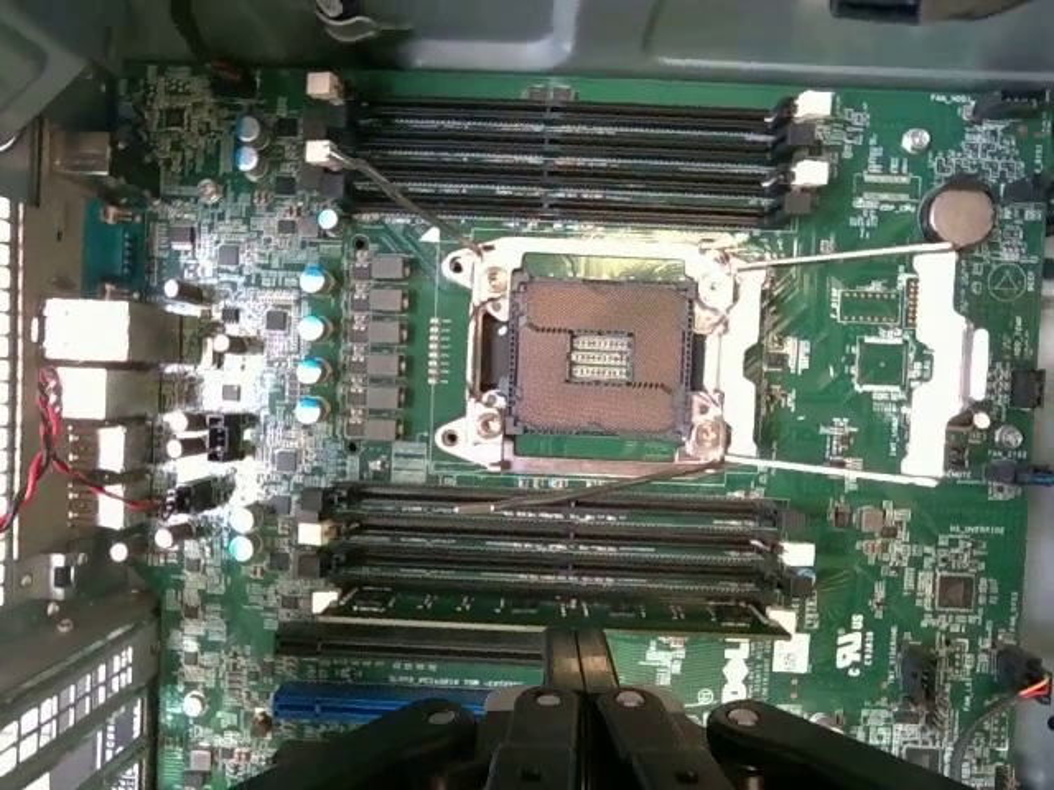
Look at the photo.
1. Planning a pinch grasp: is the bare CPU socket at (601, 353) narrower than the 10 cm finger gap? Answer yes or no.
yes
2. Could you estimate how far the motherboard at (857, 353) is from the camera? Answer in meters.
approx. 0.212 m
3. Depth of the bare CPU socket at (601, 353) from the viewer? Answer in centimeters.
approx. 21.2 cm
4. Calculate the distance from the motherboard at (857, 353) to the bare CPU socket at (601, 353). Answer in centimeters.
approx. 8.4 cm
